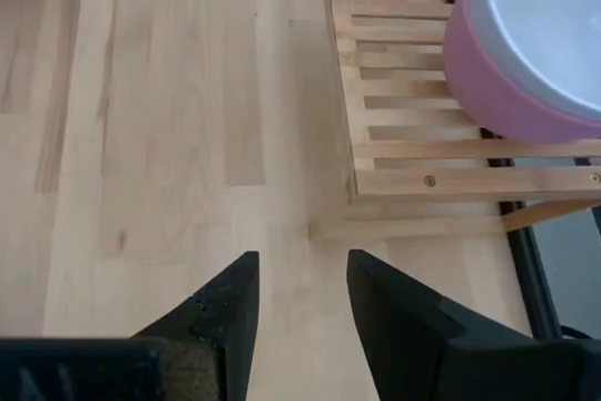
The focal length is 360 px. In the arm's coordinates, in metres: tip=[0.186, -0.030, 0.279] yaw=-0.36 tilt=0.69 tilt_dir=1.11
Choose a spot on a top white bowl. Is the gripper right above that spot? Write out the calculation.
Top white bowl: pixel (551, 39)
Going straight down, the gripper lands at: (253, 306)
Error right in the picture ≈ 0.205 m
Error up in the picture ≈ 0.182 m
Picture right, in the arm's axes = (cos(yaw), sin(yaw)) = (cos(-0.36), sin(-0.36)) = (0.936, -0.352)
Picture up, in the arm's axes = (-sin(yaw), cos(yaw)) = (0.352, 0.936)
Move = error right × picture right + error up × picture up = 0.205 × (0.936, -0.352) + 0.182 × (0.352, 0.936) = (0.256, 0.098) m
Goal = tip + move = (0.186, -0.030) + (0.256, 0.098) = (0.442, 0.068) m
Length of the move = √(0.256² + 0.098²) = 0.274 m
Lined up (within 0.02 m)? 0.274 ≥ 0.02, so no
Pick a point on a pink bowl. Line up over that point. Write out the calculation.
Pink bowl: pixel (502, 107)
Going straight down, the gripper lands at: (253, 306)
Error right in the picture ≈ 0.143 m
Error up in the picture ≈ 0.113 m
Picture right, in the arm's axes = (cos(yaw), sin(yaw)) = (cos(-0.36), sin(-0.36)) = (0.936, -0.352)
Picture up, in the arm's axes = (-sin(yaw), cos(yaw)) = (0.352, 0.936)
Move = error right × picture right + error up × picture up = 0.143 × (0.936, -0.352) + 0.113 × (0.352, 0.936) = (0.174, 0.055) m
Goal = tip + move = (0.186, -0.030) + (0.174, 0.055) = (0.360, 0.025) m
Length of the move = √(0.174² + 0.055²) = 0.182 m
Lined up to begin with (within 0.02 m)? 0.182 ≥ 0.02, so no
